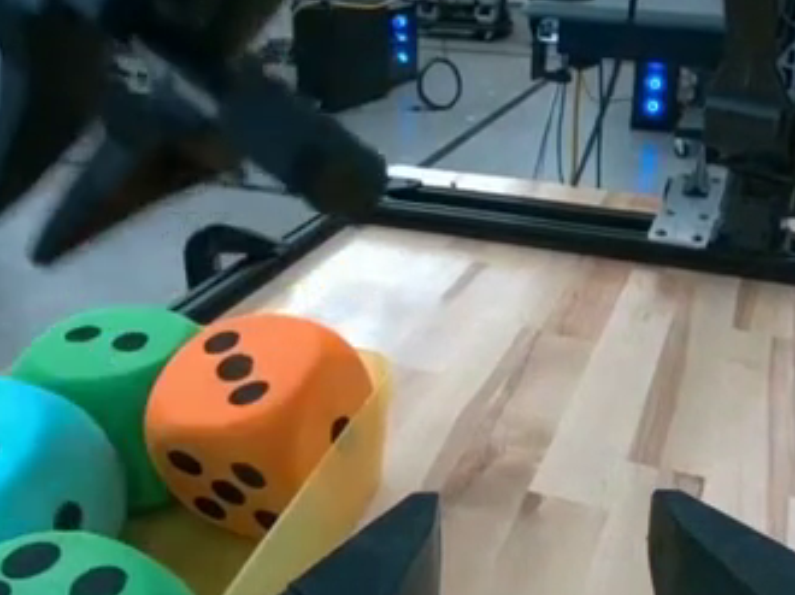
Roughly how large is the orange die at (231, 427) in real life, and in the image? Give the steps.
Real size ≈ 10.0 cm
Endpoints: (179, 497), (310, 324)
Apparent size = sqrt((310 - 179)^2 + (497 - 324)^2) = 217 px
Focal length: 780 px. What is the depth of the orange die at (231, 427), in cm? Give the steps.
Distance = focal length * real size / apparent size = 780 * 10.0 / 217 = 35.9 cm
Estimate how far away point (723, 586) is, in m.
0.08
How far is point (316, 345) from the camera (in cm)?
35.8
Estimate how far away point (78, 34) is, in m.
0.27
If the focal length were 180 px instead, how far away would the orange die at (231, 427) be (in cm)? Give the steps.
Distance = focal length * real size / apparent size = 180 * 10.0 / 217 = 8.3 cm
